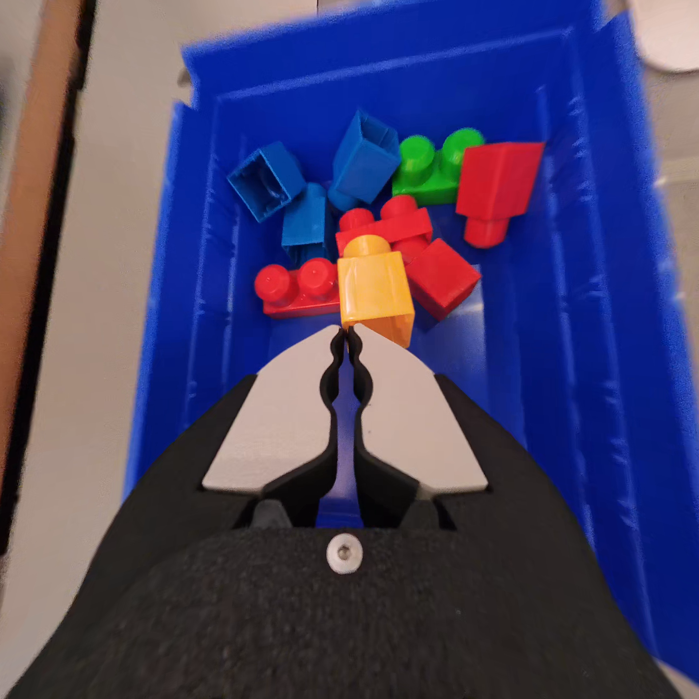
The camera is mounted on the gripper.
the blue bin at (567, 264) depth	152mm.
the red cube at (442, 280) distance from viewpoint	185mm.
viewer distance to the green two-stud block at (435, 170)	212mm.
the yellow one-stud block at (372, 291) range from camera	132mm.
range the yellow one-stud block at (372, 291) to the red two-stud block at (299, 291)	98mm.
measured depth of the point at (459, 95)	179mm.
